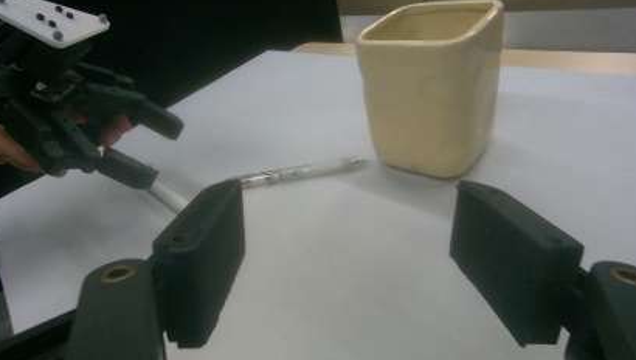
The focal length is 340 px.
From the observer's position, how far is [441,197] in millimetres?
257

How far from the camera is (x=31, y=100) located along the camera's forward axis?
0.813ft

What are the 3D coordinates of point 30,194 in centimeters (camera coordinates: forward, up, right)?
(42.2, -1.9, -36.4)

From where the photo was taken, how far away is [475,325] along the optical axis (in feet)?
0.593

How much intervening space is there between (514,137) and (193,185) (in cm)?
31.1

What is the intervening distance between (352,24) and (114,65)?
1896 mm

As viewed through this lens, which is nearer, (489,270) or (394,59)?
(489,270)

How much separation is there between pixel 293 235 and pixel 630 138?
0.270 m

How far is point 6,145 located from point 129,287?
30.6 cm

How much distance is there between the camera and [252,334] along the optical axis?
0.207 m

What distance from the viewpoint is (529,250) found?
0.070 metres

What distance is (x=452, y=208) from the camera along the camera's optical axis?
24.7 cm

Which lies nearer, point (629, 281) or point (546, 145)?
point (629, 281)

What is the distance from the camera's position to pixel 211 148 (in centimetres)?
40.6

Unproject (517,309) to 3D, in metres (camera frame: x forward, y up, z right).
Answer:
(0.075, -0.029, 0.045)

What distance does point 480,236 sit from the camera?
3.44 inches

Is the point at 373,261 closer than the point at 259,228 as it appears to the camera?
Yes
